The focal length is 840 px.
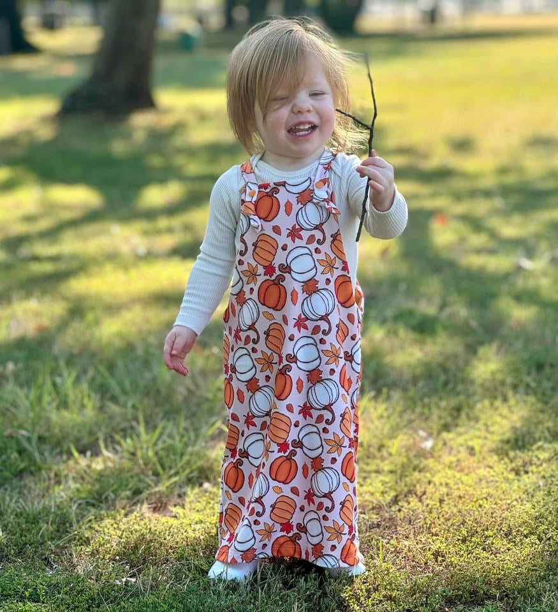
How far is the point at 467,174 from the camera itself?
7.81 metres

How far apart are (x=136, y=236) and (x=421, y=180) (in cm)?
293

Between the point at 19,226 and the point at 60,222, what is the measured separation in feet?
1.00

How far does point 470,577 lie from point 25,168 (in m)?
6.90

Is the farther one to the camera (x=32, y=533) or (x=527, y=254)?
(x=527, y=254)

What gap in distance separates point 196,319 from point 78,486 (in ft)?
2.94

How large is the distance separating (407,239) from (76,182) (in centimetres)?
343

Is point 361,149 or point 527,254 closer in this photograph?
point 361,149

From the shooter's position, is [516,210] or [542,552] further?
[516,210]

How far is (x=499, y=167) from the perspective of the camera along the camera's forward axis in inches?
318

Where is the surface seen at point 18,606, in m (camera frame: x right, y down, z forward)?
(-0.70, 0.80, 2.25)

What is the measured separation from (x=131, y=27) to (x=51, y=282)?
6.24 metres

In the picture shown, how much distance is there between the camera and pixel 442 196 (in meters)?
6.95

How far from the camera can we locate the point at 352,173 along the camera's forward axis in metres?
2.26

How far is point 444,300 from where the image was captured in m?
4.51

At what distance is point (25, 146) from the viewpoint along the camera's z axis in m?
9.34

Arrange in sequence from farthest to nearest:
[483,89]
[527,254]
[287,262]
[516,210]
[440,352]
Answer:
[483,89]
[516,210]
[527,254]
[440,352]
[287,262]

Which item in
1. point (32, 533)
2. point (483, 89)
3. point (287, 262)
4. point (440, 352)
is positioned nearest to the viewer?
point (287, 262)

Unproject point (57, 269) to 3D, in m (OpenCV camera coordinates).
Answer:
(-1.36, -0.23, 5.19)

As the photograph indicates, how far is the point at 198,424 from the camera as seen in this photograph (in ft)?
10.9

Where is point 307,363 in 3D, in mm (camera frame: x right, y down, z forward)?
(75, 152, 2248)

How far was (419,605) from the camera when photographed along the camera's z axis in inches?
89.5

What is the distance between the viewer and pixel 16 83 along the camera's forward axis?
17234 millimetres
